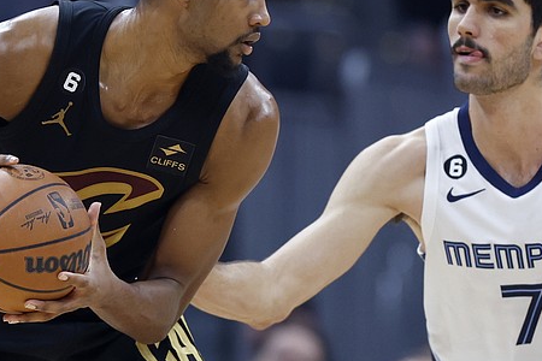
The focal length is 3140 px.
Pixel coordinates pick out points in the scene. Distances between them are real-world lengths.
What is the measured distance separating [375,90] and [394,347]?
5.28 ft

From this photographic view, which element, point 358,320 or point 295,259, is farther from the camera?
point 358,320

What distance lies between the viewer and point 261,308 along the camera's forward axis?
34.8ft

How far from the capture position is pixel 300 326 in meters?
16.4

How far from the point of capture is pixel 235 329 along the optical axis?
60.5 ft

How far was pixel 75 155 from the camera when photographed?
9.52 meters

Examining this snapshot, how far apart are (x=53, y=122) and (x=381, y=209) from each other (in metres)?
1.63

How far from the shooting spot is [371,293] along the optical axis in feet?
63.4

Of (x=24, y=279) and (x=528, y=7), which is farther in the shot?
(x=528, y=7)

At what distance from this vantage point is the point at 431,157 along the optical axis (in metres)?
10.6

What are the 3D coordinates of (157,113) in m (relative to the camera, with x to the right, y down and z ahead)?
(-0.35, -0.20, 9.60)

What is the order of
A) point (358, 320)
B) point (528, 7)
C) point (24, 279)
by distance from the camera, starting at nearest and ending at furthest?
point (24, 279), point (528, 7), point (358, 320)

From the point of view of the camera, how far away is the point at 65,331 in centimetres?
962

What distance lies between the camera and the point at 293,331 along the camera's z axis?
640 inches

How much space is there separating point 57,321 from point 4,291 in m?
1.16

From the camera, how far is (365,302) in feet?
63.4

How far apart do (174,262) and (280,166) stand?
971cm

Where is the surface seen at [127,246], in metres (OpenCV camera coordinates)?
(-0.45, 0.21, 9.85)

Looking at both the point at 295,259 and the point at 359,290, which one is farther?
the point at 359,290

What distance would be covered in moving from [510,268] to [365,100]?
9.50 m

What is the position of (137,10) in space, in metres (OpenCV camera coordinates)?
(-0.41, -0.52, 9.58)

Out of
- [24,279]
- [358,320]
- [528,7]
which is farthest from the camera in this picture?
[358,320]

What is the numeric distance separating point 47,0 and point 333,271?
9.37 m
